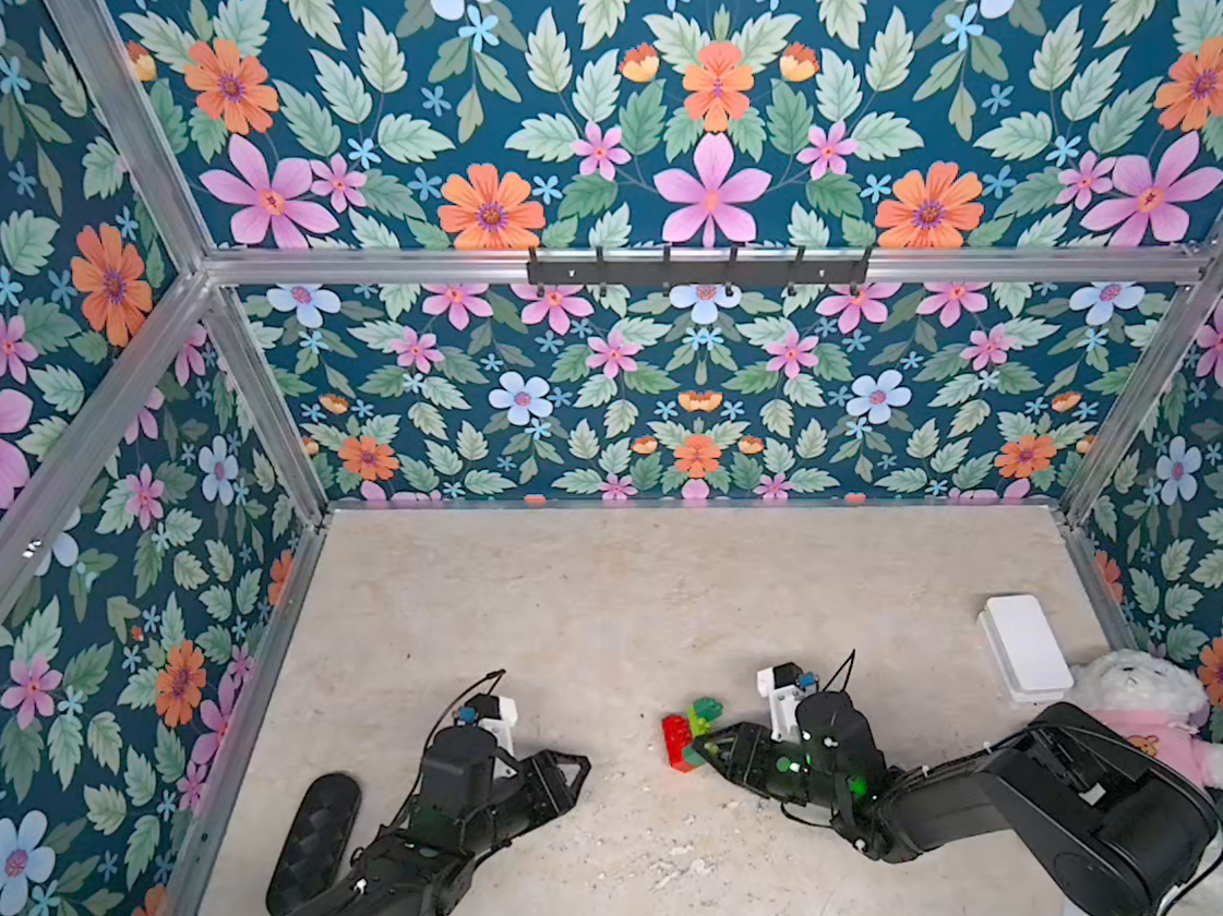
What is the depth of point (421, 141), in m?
0.844
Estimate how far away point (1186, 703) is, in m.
0.924
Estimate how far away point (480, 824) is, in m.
0.733
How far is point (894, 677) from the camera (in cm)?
103.6
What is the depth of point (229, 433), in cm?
105.0
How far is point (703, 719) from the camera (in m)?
0.945
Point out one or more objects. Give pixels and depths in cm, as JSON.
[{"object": "black hook rail", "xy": [666, 270], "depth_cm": 94.5}]
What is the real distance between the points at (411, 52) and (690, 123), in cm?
28.3
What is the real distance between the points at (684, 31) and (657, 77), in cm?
4.9
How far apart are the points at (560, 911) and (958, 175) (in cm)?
91.4
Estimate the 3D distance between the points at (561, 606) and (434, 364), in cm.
36.8
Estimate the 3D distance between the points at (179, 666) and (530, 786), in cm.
48.4
